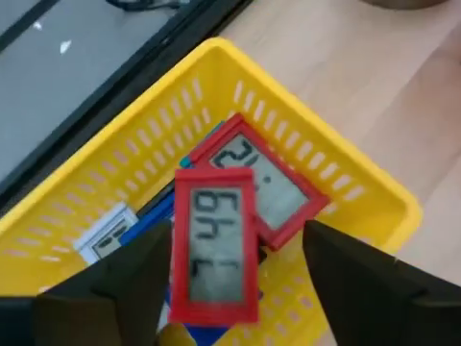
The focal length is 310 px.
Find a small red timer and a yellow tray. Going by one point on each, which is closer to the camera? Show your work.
Small red timer: pixel (215, 289), depth ≈ 10.0 cm
Yellow tray: pixel (208, 90), depth ≈ 15.7 cm
Comparison: 10.0 < 15.7
Closer: small red timer
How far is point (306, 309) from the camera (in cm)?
13.6
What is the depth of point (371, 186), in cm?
12.3
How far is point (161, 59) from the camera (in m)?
0.19
